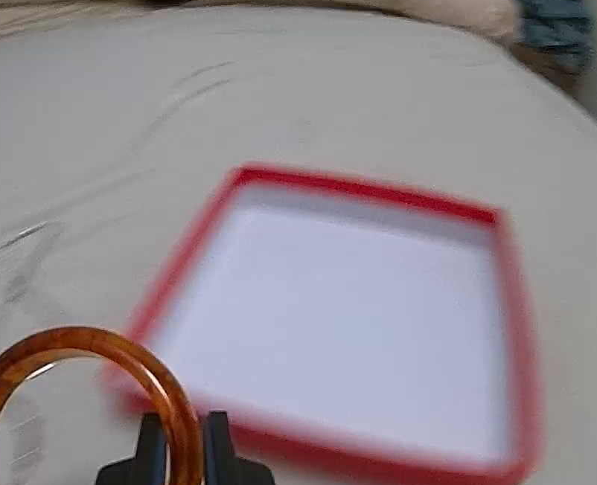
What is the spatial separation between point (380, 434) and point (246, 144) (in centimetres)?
32.3

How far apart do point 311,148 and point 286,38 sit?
0.490m

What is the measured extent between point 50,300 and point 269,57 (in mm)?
582

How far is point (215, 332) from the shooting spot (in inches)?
10.25

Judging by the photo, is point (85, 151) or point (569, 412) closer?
point (569, 412)

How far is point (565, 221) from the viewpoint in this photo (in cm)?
40.3

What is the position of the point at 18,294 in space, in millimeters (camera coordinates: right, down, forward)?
(-193, 33, 274)

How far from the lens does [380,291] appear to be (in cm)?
29.6

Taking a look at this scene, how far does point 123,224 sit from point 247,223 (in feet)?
0.324

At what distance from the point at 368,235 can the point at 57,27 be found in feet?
3.955

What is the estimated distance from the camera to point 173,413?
10.6 cm

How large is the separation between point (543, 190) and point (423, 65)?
41.0 centimetres

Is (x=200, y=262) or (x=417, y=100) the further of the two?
(x=417, y=100)

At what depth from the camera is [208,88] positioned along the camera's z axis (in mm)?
591

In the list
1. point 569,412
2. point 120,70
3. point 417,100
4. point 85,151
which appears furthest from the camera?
point 120,70

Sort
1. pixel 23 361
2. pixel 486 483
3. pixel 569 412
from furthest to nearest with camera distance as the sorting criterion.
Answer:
pixel 569 412, pixel 486 483, pixel 23 361

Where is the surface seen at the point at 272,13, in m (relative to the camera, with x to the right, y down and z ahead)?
(-0.034, -0.578, 1.056)

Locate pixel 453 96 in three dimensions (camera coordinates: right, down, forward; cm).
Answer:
(24.3, -22.2, 64.6)

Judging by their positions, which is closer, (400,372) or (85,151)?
(400,372)

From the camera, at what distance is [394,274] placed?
1.017 ft

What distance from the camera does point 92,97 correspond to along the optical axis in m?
0.577

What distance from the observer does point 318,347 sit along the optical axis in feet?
0.845

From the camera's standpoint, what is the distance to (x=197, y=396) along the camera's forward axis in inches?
8.88
